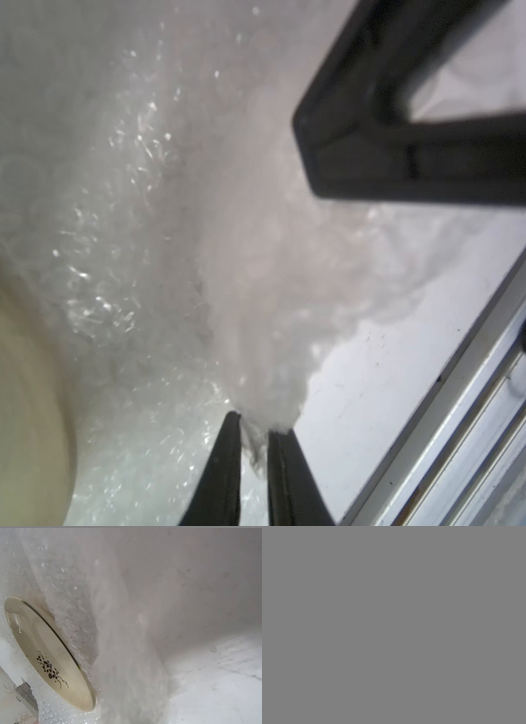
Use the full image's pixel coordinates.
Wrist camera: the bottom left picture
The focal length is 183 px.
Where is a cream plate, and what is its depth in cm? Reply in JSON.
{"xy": [34, 641], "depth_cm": 24.9}
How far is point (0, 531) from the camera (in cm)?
15.0
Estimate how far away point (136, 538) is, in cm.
8.9
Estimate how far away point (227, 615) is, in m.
0.08
